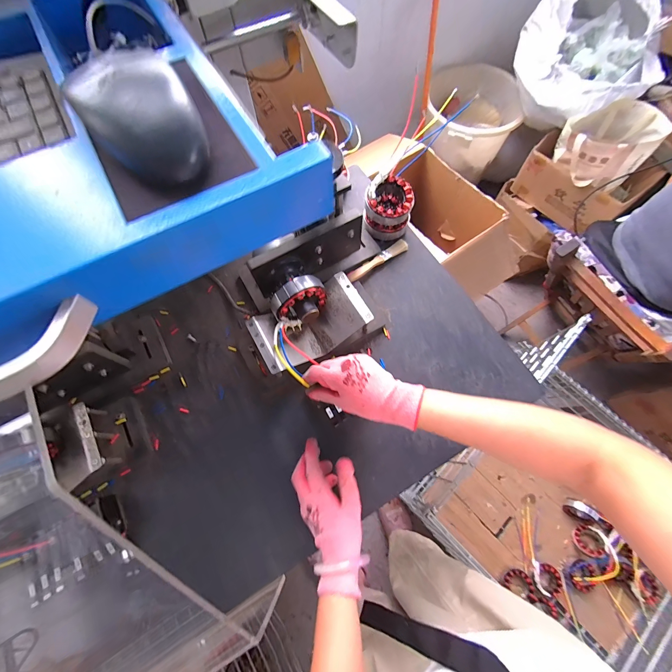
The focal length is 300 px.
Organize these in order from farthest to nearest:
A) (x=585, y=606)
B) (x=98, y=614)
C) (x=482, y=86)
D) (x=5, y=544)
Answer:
(x=482, y=86) → (x=585, y=606) → (x=98, y=614) → (x=5, y=544)

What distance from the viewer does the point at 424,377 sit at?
51.1cm

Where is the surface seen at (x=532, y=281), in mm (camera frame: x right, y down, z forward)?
(868, -241, 1342)

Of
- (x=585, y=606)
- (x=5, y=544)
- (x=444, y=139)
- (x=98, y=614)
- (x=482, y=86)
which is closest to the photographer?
(x=5, y=544)

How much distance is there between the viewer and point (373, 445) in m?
0.473

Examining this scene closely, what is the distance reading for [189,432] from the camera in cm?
47.9

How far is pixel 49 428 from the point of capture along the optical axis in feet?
1.401

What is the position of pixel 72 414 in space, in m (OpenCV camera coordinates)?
(-0.371, 0.111, 0.428)

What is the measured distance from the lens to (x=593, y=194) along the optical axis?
101.6 centimetres

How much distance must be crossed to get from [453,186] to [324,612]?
119.7cm

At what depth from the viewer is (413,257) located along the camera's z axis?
23.40 inches

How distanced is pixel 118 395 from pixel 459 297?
0.604m

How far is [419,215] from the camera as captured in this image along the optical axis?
1274 millimetres

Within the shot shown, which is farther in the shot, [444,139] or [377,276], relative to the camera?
[444,139]

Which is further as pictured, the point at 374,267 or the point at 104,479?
the point at 374,267

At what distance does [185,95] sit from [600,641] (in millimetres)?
1514

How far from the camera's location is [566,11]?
3.142 feet

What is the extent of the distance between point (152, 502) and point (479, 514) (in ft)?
3.287

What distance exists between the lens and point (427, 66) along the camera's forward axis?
43.48 inches

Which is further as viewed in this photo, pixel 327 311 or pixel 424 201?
pixel 424 201

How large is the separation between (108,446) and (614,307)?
1.052 m

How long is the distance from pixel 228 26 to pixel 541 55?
3.797 feet

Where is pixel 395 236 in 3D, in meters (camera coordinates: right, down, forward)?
(0.116, -0.193, 0.588)
